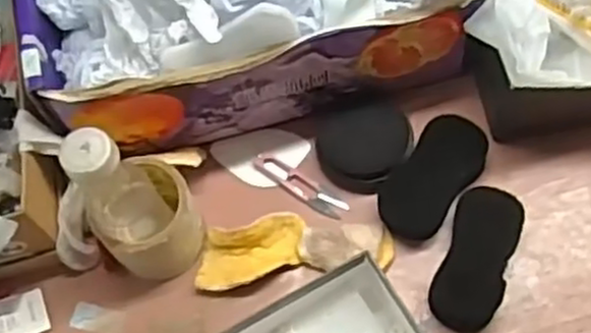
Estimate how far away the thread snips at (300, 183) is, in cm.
73.9
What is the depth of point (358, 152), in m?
0.70
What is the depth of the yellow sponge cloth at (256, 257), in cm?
70.0
